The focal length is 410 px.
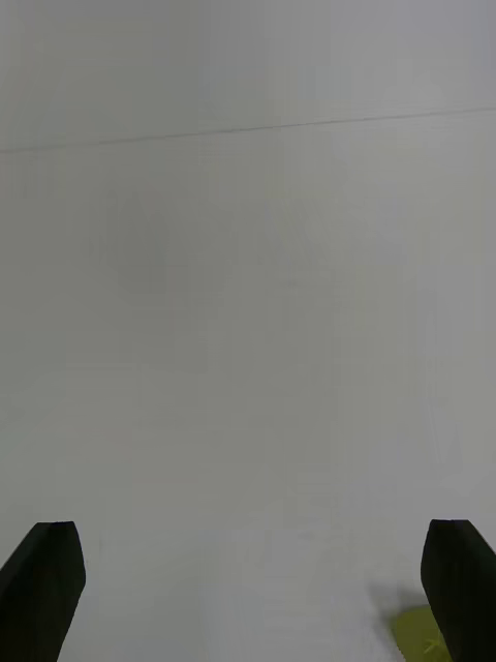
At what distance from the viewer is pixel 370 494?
258 mm

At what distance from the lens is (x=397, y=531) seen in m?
0.26

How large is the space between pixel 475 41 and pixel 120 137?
261 millimetres

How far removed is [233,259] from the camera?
273 mm

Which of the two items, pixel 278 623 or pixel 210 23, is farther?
pixel 210 23

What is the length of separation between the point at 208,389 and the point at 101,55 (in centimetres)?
24.9

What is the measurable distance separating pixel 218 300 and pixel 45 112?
0.18m

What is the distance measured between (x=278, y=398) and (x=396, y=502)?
0.326 feet

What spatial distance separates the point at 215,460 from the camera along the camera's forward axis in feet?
0.86

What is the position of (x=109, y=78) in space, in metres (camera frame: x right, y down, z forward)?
(-0.095, -0.181, 0.286)

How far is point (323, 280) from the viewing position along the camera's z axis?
0.27 m

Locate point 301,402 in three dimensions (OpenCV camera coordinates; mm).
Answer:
(38, 46, 264)

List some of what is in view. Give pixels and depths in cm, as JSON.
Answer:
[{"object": "small yellow-green scrap", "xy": [423, 633], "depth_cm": 24.2}]

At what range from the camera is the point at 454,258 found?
27.2 centimetres

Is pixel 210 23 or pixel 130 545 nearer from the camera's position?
pixel 130 545

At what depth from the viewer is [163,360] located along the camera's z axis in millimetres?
267

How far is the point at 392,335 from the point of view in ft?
0.88
